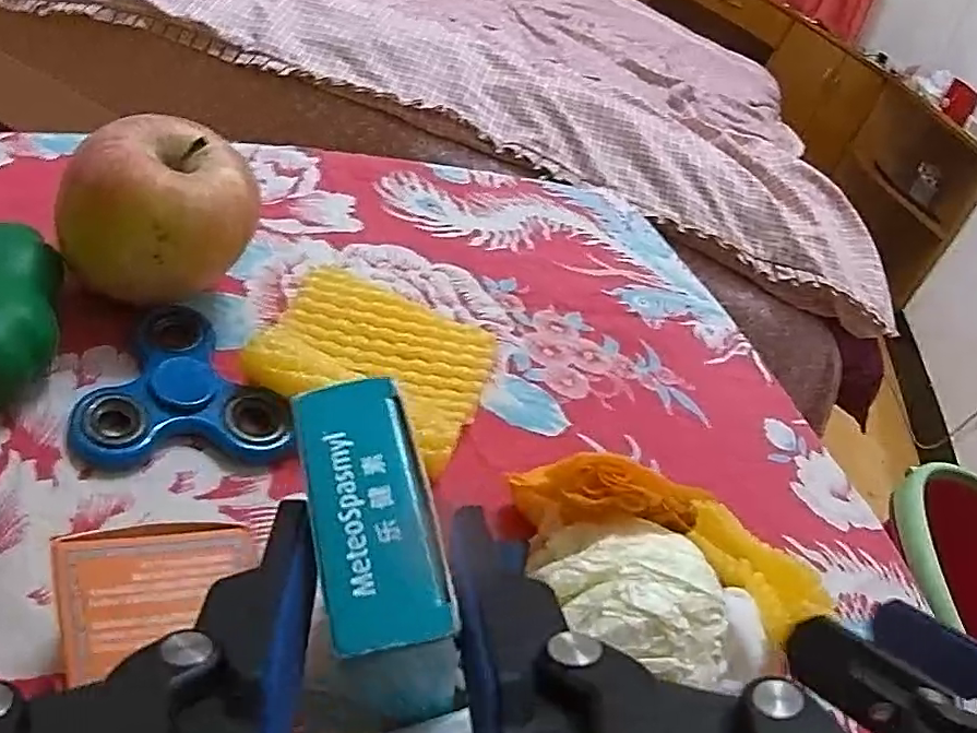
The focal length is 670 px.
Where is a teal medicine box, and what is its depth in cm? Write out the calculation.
Position in the image: (371, 512)
Edge pixels: (316, 565), (440, 539)
Size in pixels = sqrt((440 - 316)^2 + (565 - 539)^2) = 127 px
Real size ≈ 2.0 cm
Distance = focal length * real size / size in pixels = 670 * 2.0 / 127 = 10.6 cm
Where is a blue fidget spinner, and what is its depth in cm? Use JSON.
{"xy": [177, 393], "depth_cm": 20.3}
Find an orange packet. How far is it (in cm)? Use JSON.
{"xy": [128, 586], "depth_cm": 12.0}
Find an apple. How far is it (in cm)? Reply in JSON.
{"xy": [158, 201], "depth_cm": 20.0}
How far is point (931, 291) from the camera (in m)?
1.753
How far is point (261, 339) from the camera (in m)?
0.214
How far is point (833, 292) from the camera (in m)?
0.632
